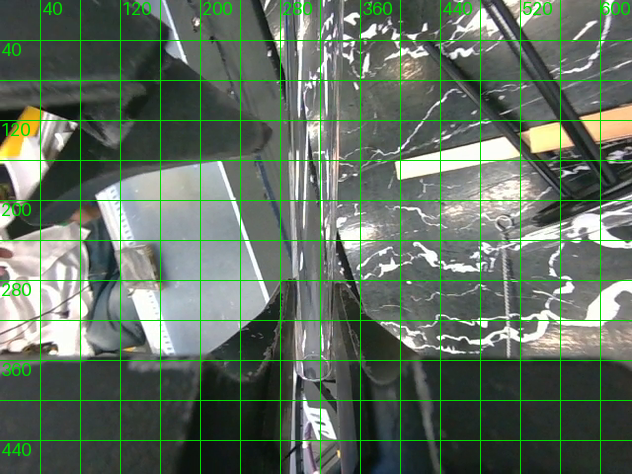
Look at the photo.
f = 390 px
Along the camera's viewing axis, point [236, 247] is 0.445 metres out.
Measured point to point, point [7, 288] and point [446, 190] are 1.040 metres apart.
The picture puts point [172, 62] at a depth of 0.161 metres.
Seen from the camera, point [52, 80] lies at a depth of 0.073 metres.
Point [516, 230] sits 0.232 metres from the camera.
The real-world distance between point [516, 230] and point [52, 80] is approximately 0.234 metres.
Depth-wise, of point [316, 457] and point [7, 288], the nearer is point [316, 457].
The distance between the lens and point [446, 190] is 0.256 metres.
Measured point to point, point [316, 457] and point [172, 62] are 0.432 metres apart.
